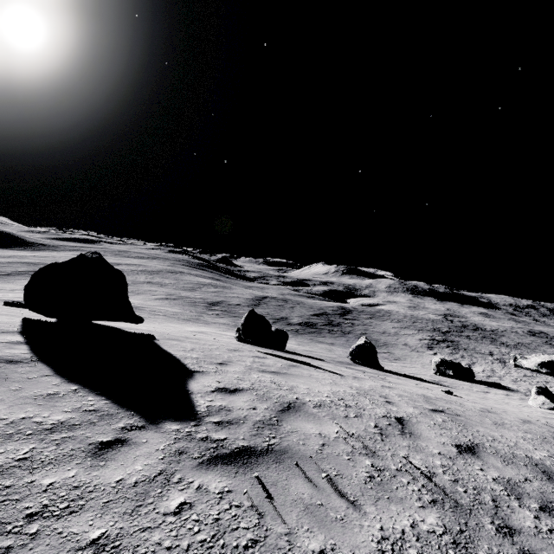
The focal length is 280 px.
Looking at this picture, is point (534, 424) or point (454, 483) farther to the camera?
point (534, 424)

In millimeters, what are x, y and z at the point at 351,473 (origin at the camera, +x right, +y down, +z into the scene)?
(872, 2284, 3227)

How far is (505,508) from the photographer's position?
3.21m

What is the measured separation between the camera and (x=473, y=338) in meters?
52.8

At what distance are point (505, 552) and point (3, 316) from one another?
11.1 meters

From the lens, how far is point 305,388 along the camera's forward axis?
6211 mm

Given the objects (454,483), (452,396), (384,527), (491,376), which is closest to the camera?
(384,527)

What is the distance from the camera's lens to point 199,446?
313 centimetres

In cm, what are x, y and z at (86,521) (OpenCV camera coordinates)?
(-135, 174, 197)

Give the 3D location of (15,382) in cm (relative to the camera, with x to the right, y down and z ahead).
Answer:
(-352, 141, 372)

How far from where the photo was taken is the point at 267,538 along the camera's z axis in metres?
2.14

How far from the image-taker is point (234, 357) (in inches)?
323

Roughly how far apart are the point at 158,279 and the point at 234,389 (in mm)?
68570

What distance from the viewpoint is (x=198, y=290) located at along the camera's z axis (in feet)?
191

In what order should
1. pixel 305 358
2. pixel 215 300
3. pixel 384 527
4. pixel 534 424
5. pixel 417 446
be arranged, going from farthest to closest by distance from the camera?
pixel 215 300
pixel 305 358
pixel 534 424
pixel 417 446
pixel 384 527

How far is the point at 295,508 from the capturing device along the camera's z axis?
250cm

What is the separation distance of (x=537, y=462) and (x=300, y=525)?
4945 mm

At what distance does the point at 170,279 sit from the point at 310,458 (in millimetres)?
71970

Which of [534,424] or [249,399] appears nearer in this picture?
[249,399]

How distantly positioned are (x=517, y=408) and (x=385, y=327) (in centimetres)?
3926

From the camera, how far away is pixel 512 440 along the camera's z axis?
5.71m

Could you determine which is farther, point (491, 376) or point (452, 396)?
point (491, 376)

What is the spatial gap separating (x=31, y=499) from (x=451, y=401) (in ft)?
33.8
